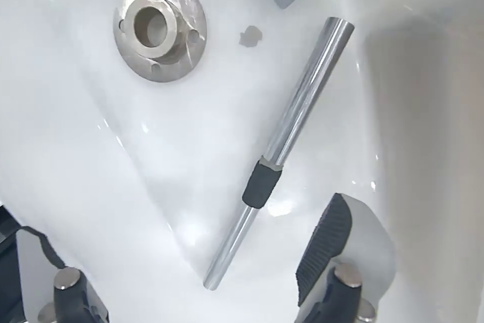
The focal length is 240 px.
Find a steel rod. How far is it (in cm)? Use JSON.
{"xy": [289, 140], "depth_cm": 16.0}
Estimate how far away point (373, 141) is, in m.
0.170
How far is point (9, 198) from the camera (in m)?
0.211
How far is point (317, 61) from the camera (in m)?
0.139
